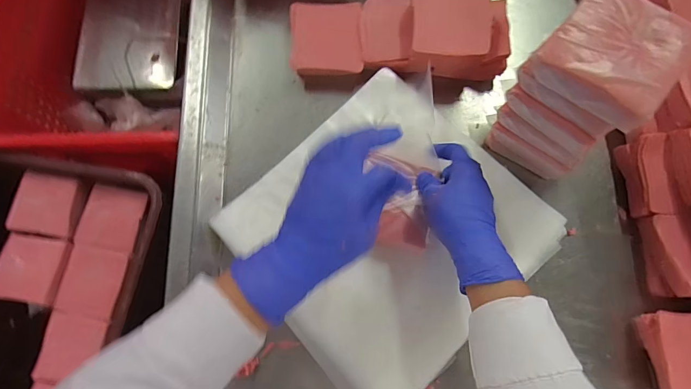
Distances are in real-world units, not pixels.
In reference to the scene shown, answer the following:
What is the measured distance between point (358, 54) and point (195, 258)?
305 millimetres

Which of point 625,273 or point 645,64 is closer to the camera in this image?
point 645,64

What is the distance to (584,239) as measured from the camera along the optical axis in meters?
0.42

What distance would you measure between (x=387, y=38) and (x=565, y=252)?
32.9 cm

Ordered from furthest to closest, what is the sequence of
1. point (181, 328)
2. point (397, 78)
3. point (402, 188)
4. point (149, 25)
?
point (149, 25) > point (397, 78) > point (402, 188) > point (181, 328)

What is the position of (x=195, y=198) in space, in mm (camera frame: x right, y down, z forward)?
(-171, 4, 424)

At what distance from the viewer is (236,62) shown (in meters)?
0.48

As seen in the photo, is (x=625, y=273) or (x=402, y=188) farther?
(x=625, y=273)

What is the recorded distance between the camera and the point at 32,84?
2.184ft

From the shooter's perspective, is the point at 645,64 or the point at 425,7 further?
the point at 425,7

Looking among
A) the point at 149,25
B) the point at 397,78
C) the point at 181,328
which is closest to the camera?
the point at 181,328

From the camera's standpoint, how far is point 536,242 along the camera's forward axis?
39.9 cm

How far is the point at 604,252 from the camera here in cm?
41.7

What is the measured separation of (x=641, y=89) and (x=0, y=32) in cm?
86.7

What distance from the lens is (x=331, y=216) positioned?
277 mm

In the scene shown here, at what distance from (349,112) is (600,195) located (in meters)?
0.32

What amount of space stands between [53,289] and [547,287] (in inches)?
25.81

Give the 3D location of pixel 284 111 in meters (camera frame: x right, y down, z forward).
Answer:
(-0.078, -0.108, 0.477)

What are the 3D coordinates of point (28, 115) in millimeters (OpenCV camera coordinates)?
(-558, -139, 659)

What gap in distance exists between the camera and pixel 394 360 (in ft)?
1.23

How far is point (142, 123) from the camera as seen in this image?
688 mm

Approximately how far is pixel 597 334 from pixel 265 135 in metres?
0.45

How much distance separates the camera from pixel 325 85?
0.48 m
